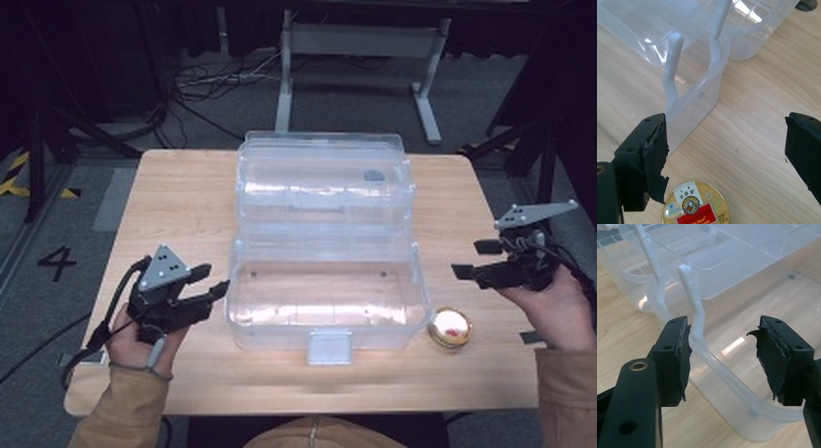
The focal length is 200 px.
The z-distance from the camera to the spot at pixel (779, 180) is 241 millimeters.
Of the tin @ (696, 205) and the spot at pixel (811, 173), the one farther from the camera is the tin @ (696, 205).
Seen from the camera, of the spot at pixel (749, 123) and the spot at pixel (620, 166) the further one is the spot at pixel (749, 123).
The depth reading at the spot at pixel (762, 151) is 254 millimeters.
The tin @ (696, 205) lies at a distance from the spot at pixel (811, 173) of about 157 millimeters.
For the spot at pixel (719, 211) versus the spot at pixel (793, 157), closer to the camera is the spot at pixel (793, 157).
